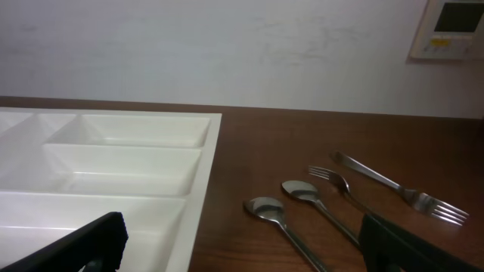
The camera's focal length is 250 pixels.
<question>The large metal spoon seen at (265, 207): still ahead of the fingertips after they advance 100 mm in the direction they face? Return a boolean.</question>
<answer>true</answer>
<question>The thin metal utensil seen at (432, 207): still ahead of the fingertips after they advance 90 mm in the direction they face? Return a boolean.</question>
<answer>true</answer>
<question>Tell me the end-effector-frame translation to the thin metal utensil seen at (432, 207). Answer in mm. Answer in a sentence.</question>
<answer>Using the gripper's own axes, the move from the fingertips to the thin metal utensil seen at (432, 207) is 263 mm to the right, 157 mm down and 192 mm forward.</answer>
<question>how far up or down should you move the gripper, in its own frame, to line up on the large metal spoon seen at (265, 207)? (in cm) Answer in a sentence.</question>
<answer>The up/down offset of the large metal spoon seen at (265, 207) from the tool axis, in the end effector's frame, is 15.2 cm down.</answer>
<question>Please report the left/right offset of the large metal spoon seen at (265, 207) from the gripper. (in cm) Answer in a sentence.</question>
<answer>The sideways correction needed to align the end effector with the large metal spoon seen at (265, 207) is 3.2 cm to the right.</answer>
